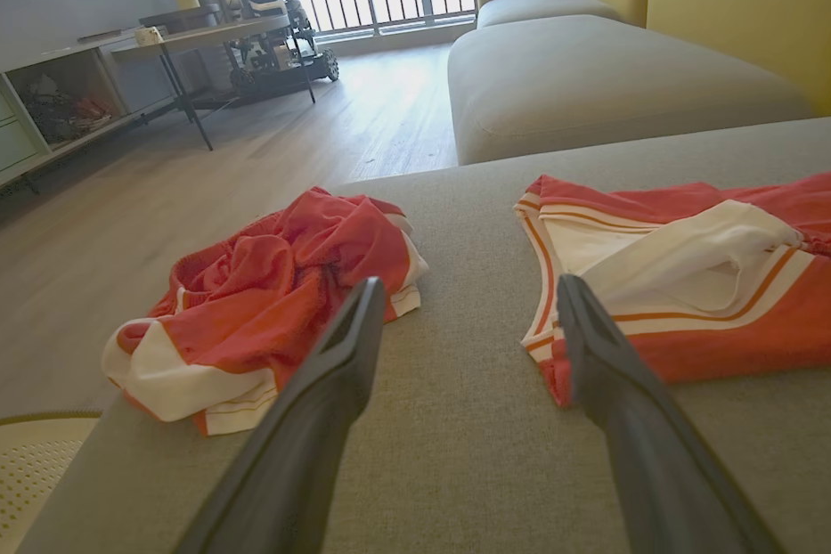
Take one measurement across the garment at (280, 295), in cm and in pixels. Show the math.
Real span ~ 19.1 cm
Edge pixels: (135, 403), (399, 209)
Apparent span = sqrt((399 - 135)**2 + (403 - 209)**2) = 328 px
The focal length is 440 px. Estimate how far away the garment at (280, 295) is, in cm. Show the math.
Distance from the camera = focal length * real span / apparent span = 440 * 19.1 / 328 = 25.6 cm
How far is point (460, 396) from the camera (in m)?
0.23
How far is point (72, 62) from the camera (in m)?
1.94
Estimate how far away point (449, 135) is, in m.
1.72
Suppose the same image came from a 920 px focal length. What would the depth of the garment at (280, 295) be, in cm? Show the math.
Distance from the camera = focal length * real span / apparent span = 920 * 19.1 / 328 = 53.6 cm
